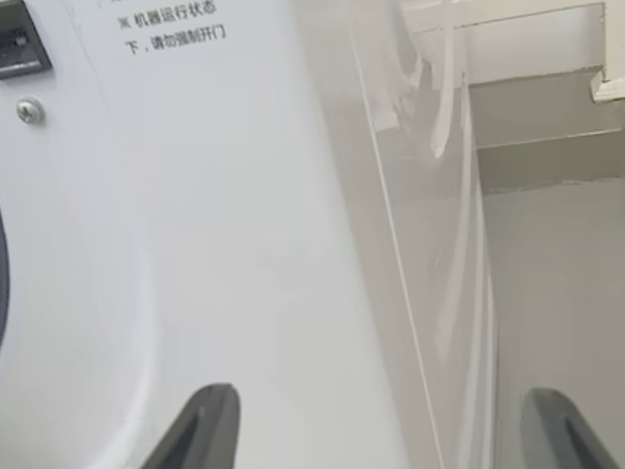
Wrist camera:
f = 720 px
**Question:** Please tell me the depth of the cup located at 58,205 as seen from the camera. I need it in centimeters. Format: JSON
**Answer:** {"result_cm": null}

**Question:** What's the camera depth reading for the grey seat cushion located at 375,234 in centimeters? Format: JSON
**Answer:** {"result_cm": null}

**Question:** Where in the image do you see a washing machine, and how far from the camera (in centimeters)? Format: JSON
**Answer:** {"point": [244, 206], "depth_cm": 21.9}

